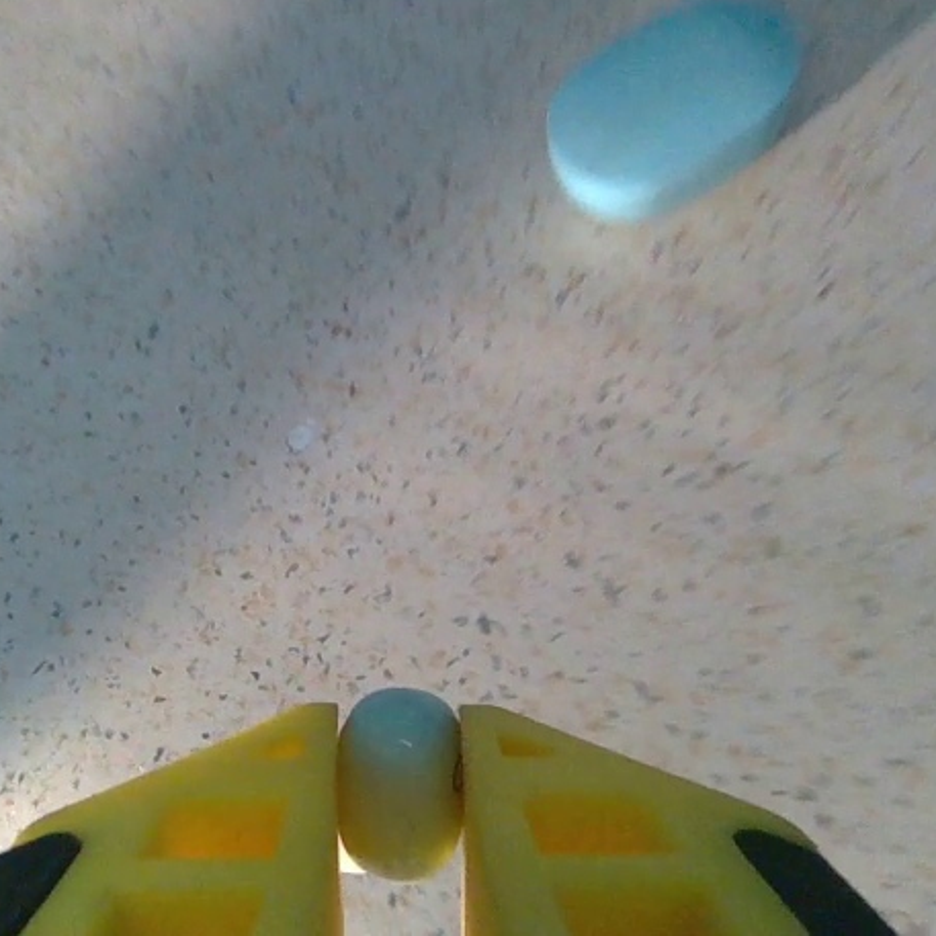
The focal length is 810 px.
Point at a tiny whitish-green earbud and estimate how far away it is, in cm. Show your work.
Location: (402, 797)
Endpoints: (400, 689), (400, 879)
Size in the image = 879 - 689 = 190 px
Physical size ≈ 2.0 cm
Depth = focal length × physical size / size in the image = 810 × 2.0 / 190 = 8.5 cm
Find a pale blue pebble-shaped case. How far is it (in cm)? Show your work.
Location: (674, 107)
Endpoints: (634, 32), (720, 181)
Size in the image = √((720 - 634)² + (181 - 32)²) = 172 px
Physical size ≈ 4.1 cm
Depth = focal length × physical size / size in the image = 810 × 4.1 / 172 = 19.3 cm
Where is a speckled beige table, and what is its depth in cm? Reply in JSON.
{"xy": [144, 468], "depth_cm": 24.0}
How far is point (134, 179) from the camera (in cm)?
26.7
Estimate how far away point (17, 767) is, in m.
0.23
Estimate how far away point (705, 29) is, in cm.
18.5
